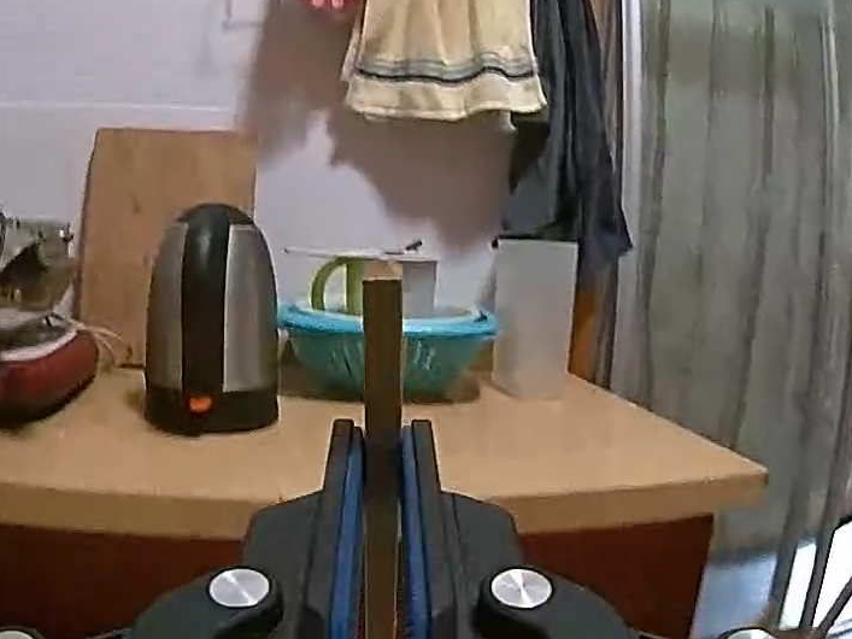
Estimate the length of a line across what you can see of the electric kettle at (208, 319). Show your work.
Actual size ≈ 14.1 cm
Opposite edges: (145, 319), (277, 319)
Size in pixels = 277 − 145 = 132 px
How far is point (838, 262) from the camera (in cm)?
148.3
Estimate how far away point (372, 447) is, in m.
0.116
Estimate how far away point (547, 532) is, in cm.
61.8
